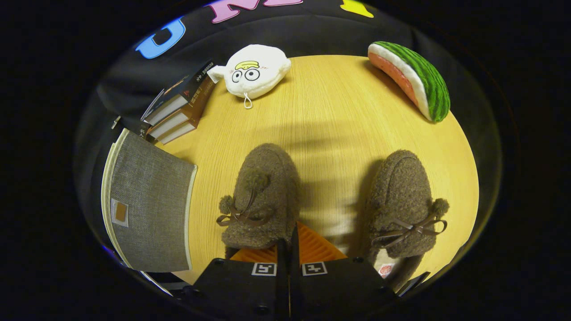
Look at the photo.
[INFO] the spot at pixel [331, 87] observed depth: 0.26 m
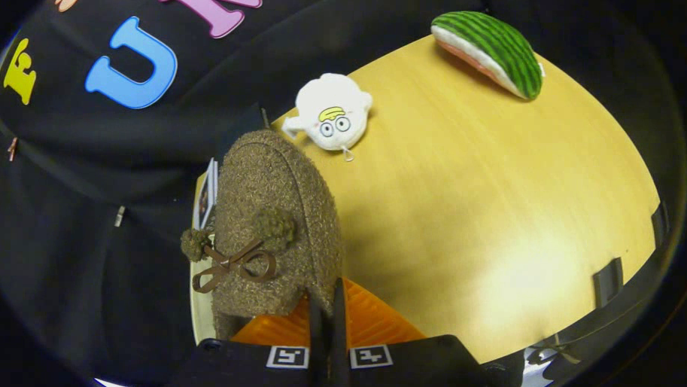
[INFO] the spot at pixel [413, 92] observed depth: 0.49 m
